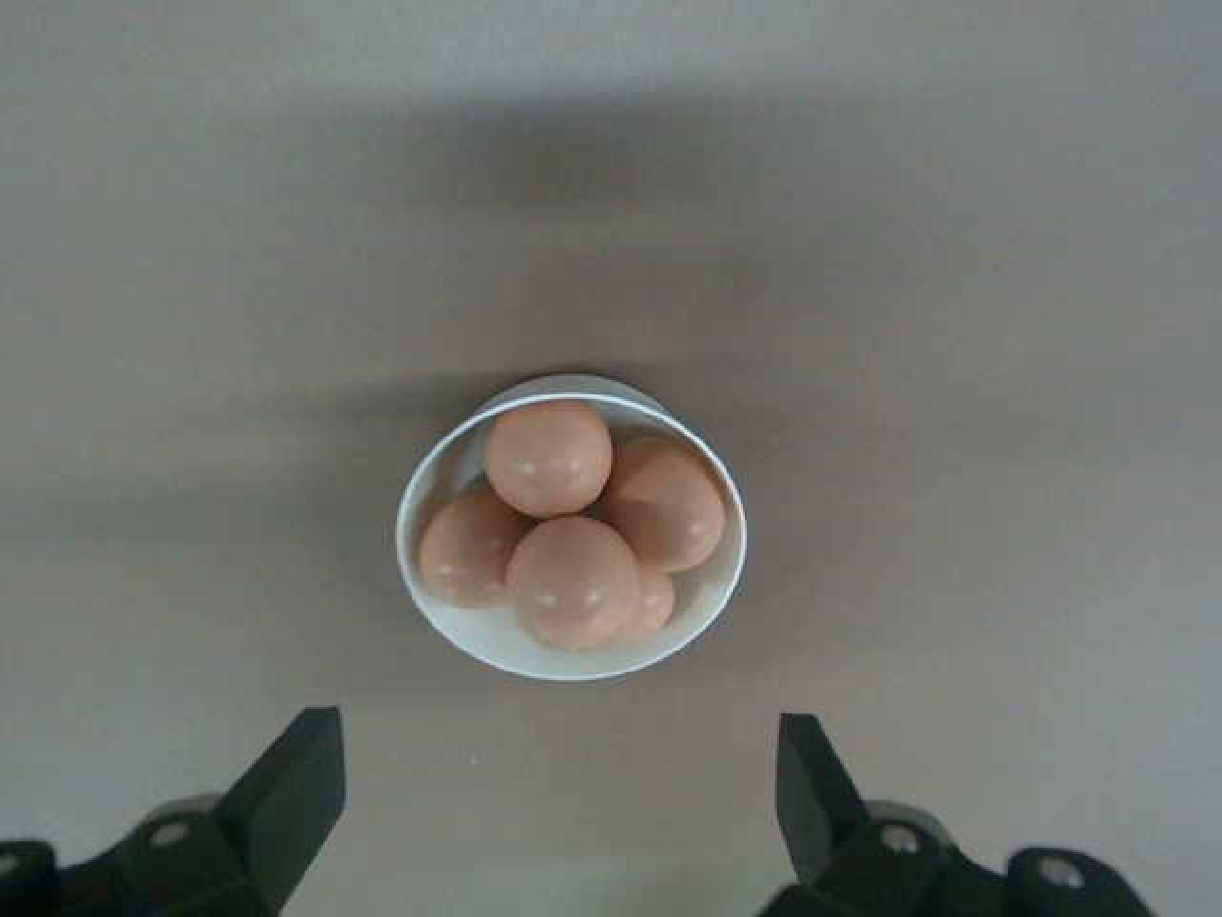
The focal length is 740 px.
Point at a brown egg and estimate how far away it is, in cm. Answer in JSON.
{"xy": [548, 447], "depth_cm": 22.7}
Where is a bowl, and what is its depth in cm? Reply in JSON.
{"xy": [489, 635], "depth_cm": 27.5}
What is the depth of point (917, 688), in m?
0.36
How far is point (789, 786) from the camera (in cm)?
13.7
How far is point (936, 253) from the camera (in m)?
0.26
